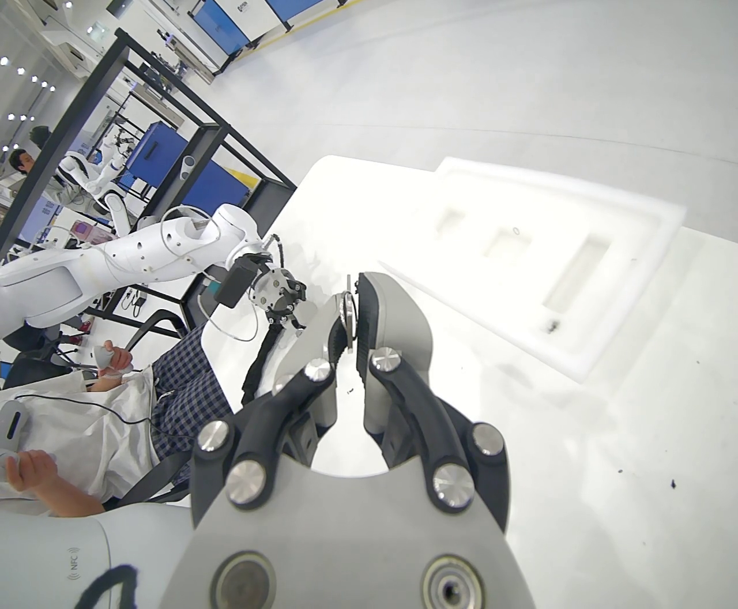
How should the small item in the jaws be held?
Gently but firmly, without dropping it

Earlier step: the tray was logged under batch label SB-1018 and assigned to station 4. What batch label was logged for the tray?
SB-1018

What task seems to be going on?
Handling a small metallic part by robot

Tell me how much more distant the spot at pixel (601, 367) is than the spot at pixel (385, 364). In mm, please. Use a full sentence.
The spot at pixel (601, 367) is farther from the camera than the spot at pixel (385, 364) by 185 mm.

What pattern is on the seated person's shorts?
They have a dark checked pattern.

